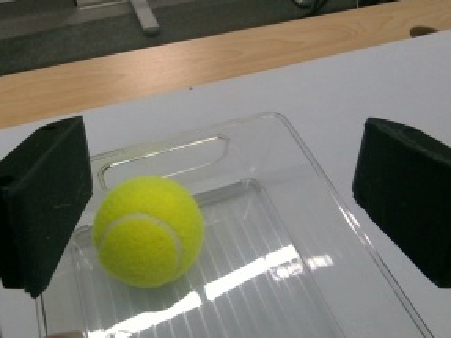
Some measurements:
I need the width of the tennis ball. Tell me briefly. Close to 2.4 inches.
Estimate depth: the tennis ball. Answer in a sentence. It's 7.1 inches away.
